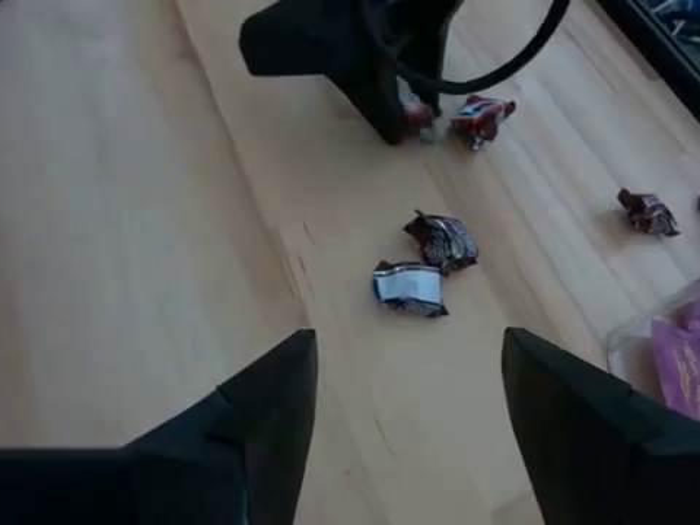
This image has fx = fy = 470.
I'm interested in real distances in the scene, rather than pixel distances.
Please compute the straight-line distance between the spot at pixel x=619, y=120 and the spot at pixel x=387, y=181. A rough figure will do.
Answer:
22 cm
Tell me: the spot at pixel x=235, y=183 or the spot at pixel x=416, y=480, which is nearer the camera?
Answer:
the spot at pixel x=416, y=480
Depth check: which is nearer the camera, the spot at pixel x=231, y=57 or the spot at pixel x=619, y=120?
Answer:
the spot at pixel x=231, y=57
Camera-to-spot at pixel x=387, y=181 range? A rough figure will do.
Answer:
30 cm
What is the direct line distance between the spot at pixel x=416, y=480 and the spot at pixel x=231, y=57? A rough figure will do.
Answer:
28 cm
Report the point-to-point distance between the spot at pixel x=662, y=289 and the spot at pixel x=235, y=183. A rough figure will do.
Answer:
28 cm
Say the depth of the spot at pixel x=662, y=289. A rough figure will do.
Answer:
31 cm
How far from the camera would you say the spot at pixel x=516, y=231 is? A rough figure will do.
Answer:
30 cm
